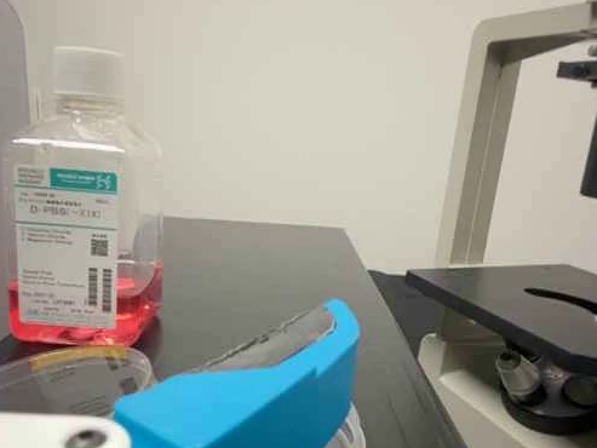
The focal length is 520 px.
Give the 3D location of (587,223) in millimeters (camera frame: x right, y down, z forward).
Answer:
(583, 0, 1098)

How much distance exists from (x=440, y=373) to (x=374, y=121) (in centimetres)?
72.1

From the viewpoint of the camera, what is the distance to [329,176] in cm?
110.9

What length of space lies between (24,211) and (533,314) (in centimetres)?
32.2

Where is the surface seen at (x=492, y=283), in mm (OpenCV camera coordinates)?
(152, 48, 421)

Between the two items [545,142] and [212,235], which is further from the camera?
[545,142]

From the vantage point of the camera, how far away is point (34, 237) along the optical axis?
0.955 feet

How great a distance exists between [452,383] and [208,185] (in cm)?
76.9

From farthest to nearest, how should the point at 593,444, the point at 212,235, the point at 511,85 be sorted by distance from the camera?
the point at 212,235 → the point at 511,85 → the point at 593,444

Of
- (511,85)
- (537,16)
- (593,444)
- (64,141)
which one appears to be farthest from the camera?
(511,85)

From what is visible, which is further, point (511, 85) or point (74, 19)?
point (74, 19)

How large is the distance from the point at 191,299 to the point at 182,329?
0.191 feet

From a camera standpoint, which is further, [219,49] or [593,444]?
[219,49]

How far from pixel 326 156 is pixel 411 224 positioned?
23.3cm

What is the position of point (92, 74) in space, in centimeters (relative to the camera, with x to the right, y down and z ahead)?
(-11.3, -8.2, 29.3)

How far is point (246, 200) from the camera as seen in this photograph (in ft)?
3.661

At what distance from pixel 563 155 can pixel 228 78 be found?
67.9 centimetres

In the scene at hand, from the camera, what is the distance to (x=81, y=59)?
29.0cm

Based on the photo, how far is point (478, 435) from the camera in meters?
0.405

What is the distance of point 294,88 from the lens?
42.23 inches

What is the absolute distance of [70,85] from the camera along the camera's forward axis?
0.293 meters

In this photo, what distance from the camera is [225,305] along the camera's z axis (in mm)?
390

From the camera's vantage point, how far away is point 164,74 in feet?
3.487
